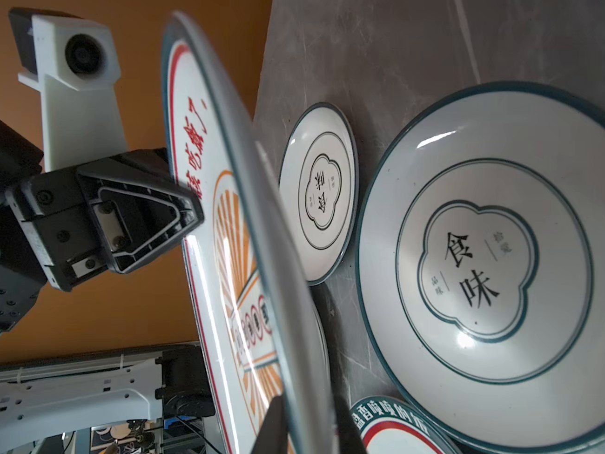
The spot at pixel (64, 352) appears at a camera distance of 711 mm.
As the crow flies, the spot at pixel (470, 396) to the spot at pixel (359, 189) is 176 mm.
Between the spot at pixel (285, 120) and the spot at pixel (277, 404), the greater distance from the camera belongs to the spot at pixel (285, 120).
